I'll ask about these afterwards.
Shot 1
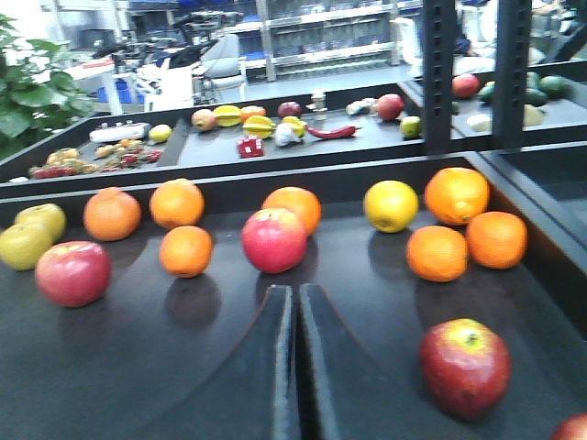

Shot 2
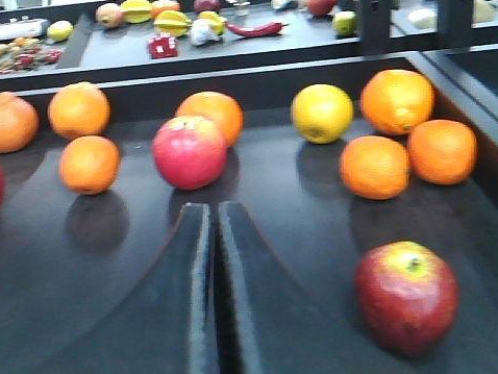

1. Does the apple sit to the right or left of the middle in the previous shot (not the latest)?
Right.
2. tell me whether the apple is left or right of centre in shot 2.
Right.
